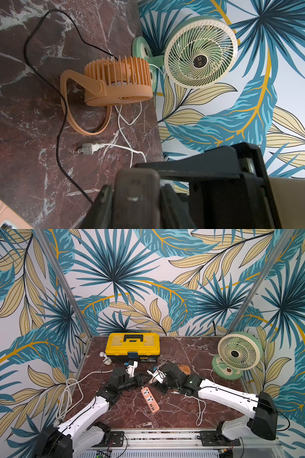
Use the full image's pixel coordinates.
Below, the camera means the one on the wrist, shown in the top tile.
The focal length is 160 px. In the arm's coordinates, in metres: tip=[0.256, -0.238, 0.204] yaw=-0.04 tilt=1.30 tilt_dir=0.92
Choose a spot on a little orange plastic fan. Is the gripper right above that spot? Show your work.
Little orange plastic fan: pixel (120, 81)
Where the gripper would land: (135, 190)
Gap right in the image ≈ 0.089 m (as if seen from straight overhead; perspective puts the point's pixel left of the landing spot)
Gap up in the image ≈ 0.138 m
Image right, in the arm's axes = (cos(yaw), sin(yaw)) = (cos(-0.04), sin(-0.04)) = (0.999, -0.040)
Image up, in the arm's axes = (-sin(yaw), cos(yaw)) = (0.040, 0.999)
Move = gap right · image right + gap up · image up = 0.089 · (0.999, -0.040) + 0.138 · (0.040, 0.999) = (0.094, 0.134) m
Goal = tip + move = (0.256, -0.238) + (0.094, 0.134) = (0.350, -0.104) m
Distance to move = √(0.094² + 0.134²) = 0.164 m
Lined up (within 0.02 m)? 0.164 ≥ 0.02, so no
